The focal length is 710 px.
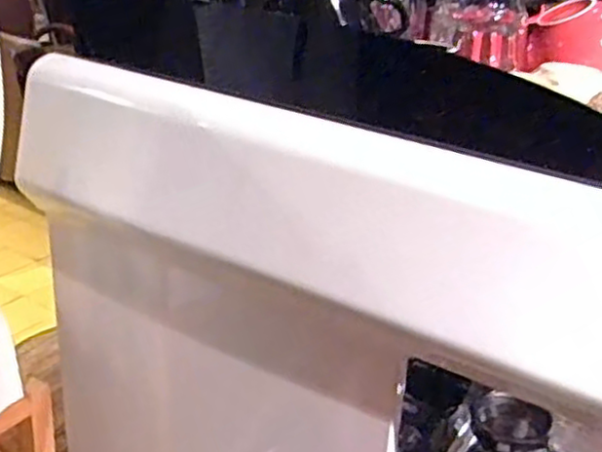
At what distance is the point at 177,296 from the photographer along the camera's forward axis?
533 millimetres

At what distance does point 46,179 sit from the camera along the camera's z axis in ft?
1.826

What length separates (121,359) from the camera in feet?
1.974

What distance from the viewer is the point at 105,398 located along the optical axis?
628 mm

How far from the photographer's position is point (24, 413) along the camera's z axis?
0.562 m

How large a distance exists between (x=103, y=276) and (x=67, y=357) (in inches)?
4.26

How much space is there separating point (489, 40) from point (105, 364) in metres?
0.402

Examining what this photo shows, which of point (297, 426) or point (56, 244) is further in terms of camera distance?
point (56, 244)

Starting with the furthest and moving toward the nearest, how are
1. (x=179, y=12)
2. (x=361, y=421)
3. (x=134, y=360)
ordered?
(x=134, y=360) → (x=179, y=12) → (x=361, y=421)

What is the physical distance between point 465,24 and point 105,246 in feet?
1.031

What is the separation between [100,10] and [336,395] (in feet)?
1.077

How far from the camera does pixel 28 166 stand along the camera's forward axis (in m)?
0.563

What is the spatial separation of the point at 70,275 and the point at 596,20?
1.505ft

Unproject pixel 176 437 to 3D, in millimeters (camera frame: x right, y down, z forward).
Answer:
(-98, 168, 597)

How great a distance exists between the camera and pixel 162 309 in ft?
1.797

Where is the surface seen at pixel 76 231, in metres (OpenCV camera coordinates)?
(-0.175, 0.003, 0.583)

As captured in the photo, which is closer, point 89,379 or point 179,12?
point 179,12

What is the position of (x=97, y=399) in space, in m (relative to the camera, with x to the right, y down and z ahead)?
(-0.170, 0.146, 0.636)

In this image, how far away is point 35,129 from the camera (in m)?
0.556

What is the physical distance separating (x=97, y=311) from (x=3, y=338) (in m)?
0.082

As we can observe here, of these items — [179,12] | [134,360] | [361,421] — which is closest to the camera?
[361,421]

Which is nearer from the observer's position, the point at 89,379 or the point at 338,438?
the point at 338,438

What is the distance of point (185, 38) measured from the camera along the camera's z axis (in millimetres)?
535
